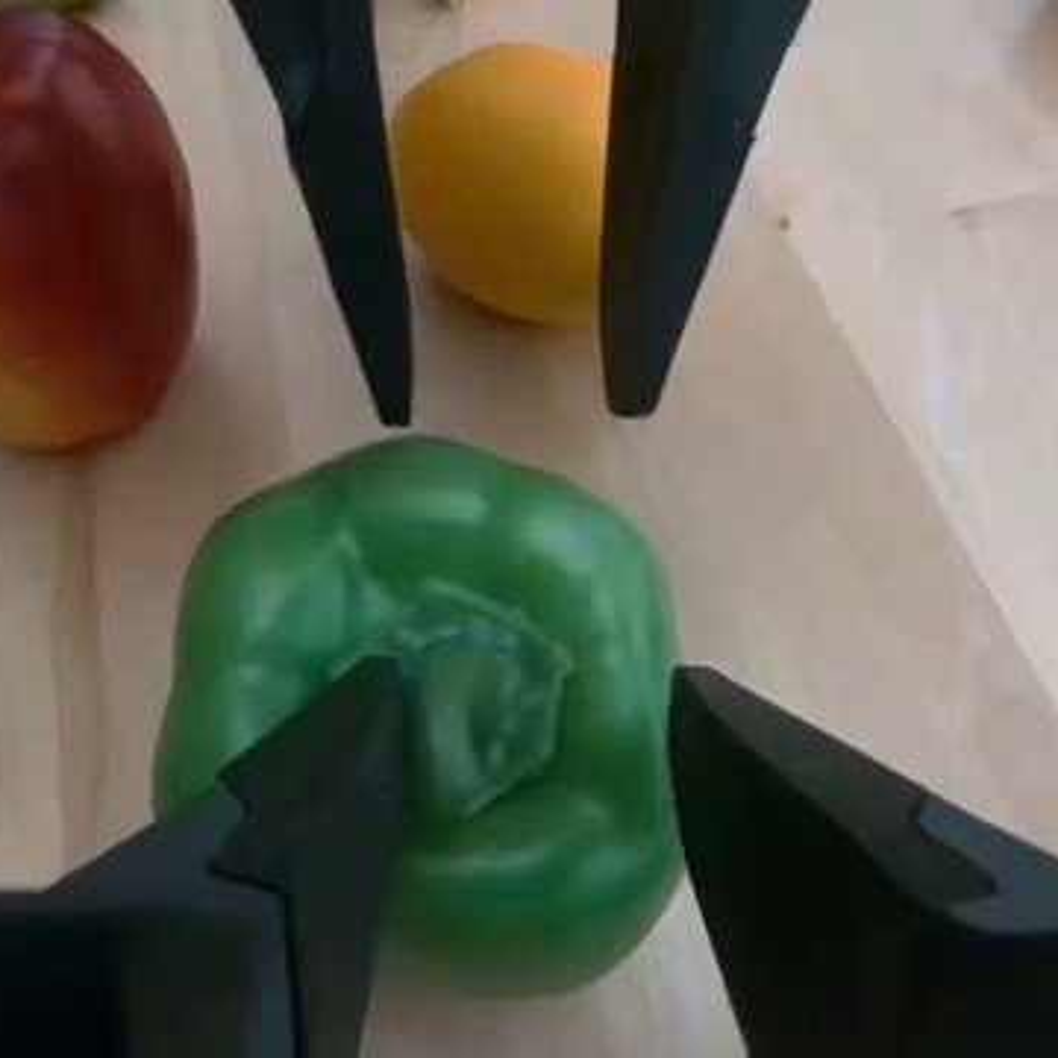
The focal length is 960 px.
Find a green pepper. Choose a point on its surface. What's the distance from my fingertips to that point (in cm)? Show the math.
Where the fingertips would meet: pixel (548, 696), depth ~ 10.9 cm
Green pepper: pixel (433, 556), depth ~ 12.2 cm
Forward = object depth - fingertip depth = 12.2 - 10.9 = 1.3 cm
Right of the fingertips ~ -1.3 cm
Down from the fingertips ~ -1.6 cm
Total distance = sqrt(forward**2 + right**2 + down**2) = sqrt(1.3**2 + (-1.3)**2 + (-1.6)**2) = 2.4 cm
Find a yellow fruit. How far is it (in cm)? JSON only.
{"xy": [498, 121], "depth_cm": 20.4}
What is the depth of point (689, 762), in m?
0.097
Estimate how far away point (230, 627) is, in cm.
11.7
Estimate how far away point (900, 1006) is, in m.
0.062
